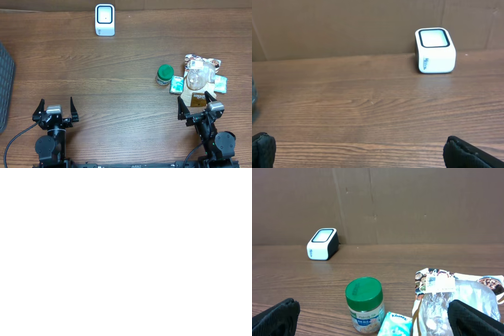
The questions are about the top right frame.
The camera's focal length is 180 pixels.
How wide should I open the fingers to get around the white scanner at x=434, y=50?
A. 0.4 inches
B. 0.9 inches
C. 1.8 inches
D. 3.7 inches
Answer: D
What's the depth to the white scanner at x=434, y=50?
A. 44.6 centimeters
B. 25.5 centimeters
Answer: A
